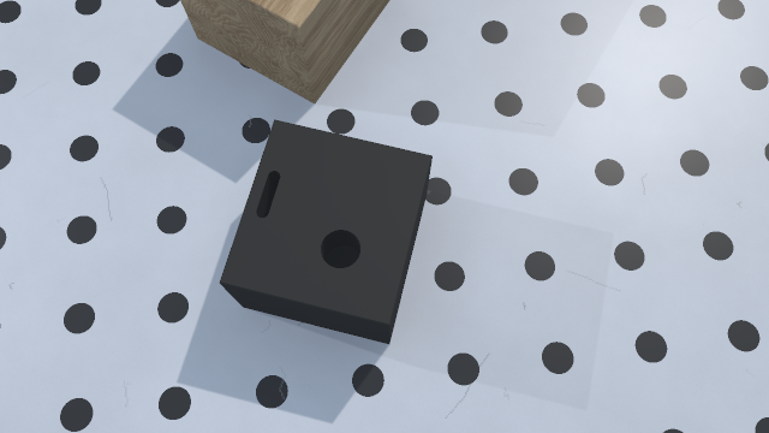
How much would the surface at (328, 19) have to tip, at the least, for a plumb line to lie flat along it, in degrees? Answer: 0
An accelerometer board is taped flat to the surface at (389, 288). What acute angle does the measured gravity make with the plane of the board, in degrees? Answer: 90
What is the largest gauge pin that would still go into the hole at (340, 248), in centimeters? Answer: 1.6
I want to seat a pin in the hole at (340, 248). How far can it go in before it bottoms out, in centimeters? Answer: 2.2
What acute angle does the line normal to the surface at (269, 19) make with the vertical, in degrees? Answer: 90
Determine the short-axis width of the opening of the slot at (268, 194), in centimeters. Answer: 0.5
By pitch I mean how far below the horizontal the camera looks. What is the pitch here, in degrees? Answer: 71
